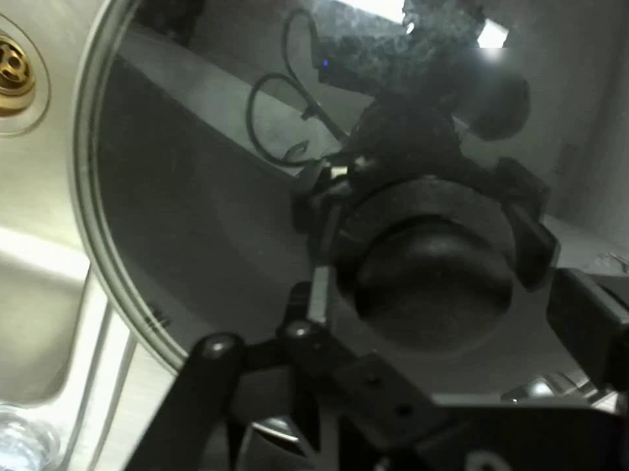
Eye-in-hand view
- How far off is the point at (39, 326) from whoever took this picture? Give it in centimeters.
- Depth: 40.5 cm.
- Where along the depth axis is the point at (135, 440), counting from the camera? Give it in centimeters.
- The camera is 40.4 cm from the point at (135, 440).
- closest to cam between the point at (187, 339) and the point at (30, 445)?
- The point at (187, 339), I think.
- The point at (341, 451) — depth? Give it in centimeters.
- Approximately 10.1 cm.
- is the camera less than 18 cm away from the point at (20, 410)
Reply YES or NO.
- NO
